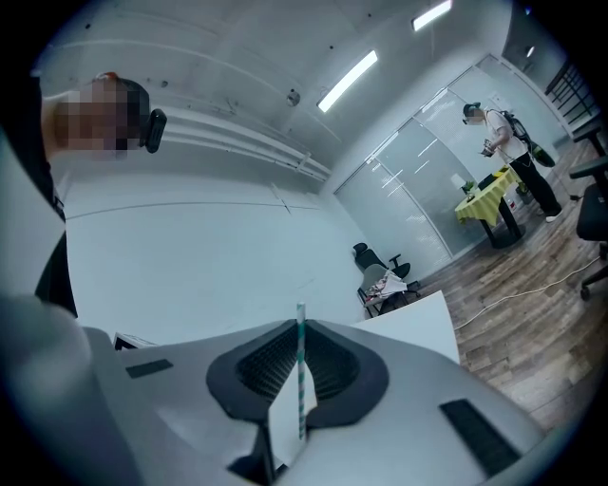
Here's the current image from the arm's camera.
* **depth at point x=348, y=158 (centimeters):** 246.7
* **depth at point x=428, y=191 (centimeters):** 175.9
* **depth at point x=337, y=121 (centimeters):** 230.3
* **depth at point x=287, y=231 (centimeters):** 164.6
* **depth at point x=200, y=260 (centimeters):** 87.5
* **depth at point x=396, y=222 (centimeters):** 217.4
